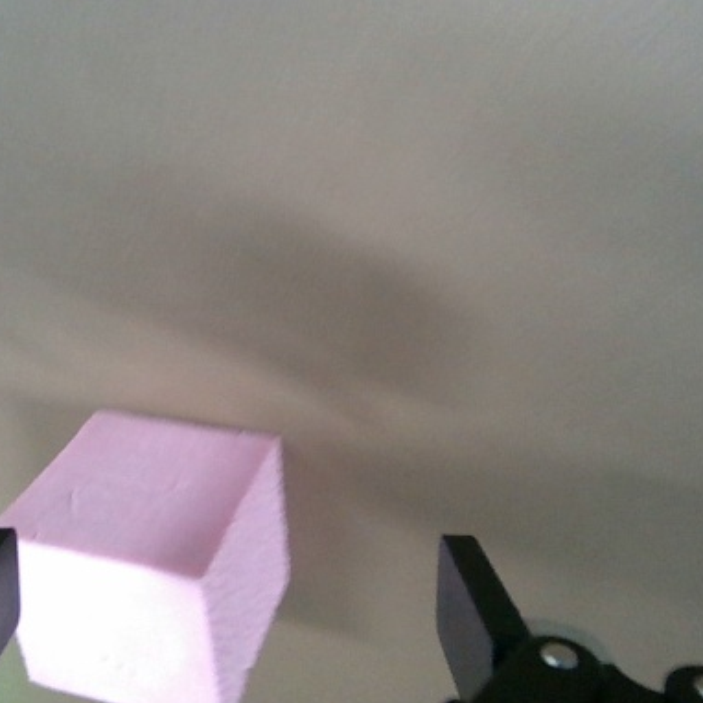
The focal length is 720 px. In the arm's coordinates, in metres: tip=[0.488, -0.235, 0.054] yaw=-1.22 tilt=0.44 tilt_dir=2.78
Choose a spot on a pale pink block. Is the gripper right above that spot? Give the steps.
Pale pink block: at (151, 527)
Where the gripper would land: (296, 429)
Gap right in the image ≈ -0.028 m
Gap up in the image ≈ -0.008 m
Image right, in the arm's axes = (cos(yaw), sin(yaw)) = (cos(-1.22), sin(-1.22)) = (0.344, -0.939)
Image up, in the arm's axes = (-sin(yaw), cos(yaw)) = (0.939, 0.344)
Move = gap right · image right + gap up · image up = -0.028 · (0.344, -0.939) + (-0.008) · (0.939, 0.344) = (-0.017, 0.024) m
Target = tip + move = (0.488, -0.235) + (-0.017, 0.024) = (0.471, -0.211) m
Distance to move = √((-0.017)² + 0.024²) = 0.029 m
Lined up (within 0.02 m)? 0.029 ≥ 0.02, so no
